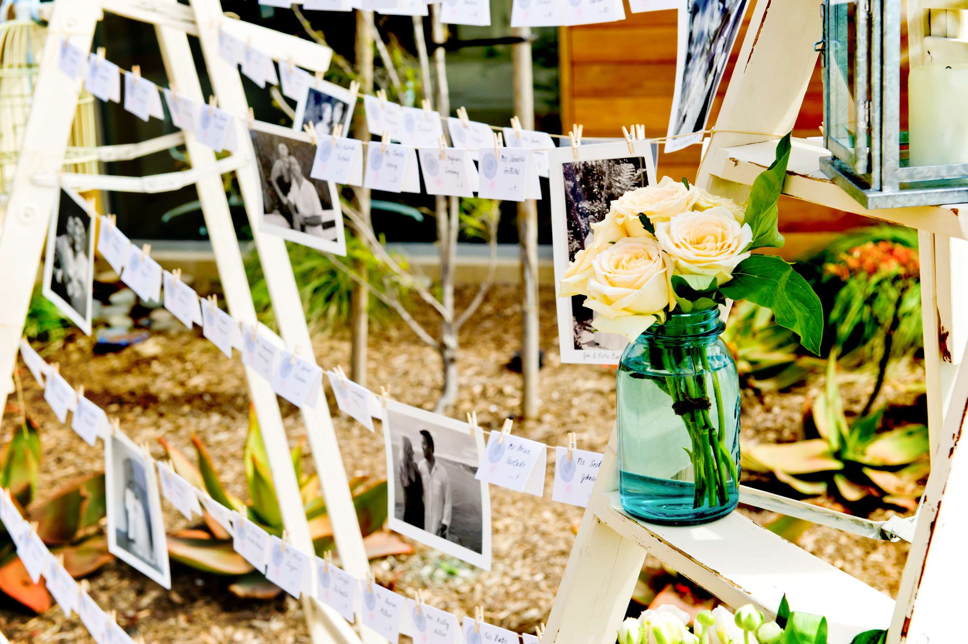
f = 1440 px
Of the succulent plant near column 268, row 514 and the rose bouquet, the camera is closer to the rose bouquet.
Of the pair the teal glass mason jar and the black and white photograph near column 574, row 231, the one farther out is the black and white photograph.
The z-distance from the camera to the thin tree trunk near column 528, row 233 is 2.7m.
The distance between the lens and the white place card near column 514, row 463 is 1.4m.
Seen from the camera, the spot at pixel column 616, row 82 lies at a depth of 3.2m.
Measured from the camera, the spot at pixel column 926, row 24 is 1.0m away.
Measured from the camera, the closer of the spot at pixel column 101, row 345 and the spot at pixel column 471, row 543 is the spot at pixel column 471, row 543.
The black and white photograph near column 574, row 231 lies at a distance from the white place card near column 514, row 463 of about 0.2m.
